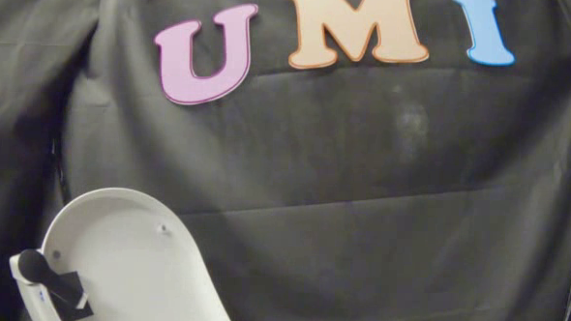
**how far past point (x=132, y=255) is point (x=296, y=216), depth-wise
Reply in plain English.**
Roughly 26.0 cm farther from the camera.

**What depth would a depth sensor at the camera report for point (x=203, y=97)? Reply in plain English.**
Estimated at 79.7 cm.

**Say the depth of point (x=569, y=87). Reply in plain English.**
Around 72.0 cm.

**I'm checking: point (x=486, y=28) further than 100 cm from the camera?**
No.

